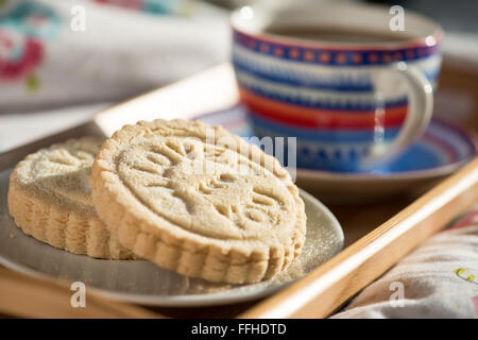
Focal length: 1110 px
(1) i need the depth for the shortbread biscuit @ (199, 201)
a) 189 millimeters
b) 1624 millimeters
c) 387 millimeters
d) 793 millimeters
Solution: c
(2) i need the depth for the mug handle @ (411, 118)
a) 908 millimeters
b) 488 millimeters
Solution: b
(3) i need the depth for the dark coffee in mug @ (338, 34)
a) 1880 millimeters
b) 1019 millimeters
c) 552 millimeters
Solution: c
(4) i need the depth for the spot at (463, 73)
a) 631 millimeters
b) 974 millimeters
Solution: a
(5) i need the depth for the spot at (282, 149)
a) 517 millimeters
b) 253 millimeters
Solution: a
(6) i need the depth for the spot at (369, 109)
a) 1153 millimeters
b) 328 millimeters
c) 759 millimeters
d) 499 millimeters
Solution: d
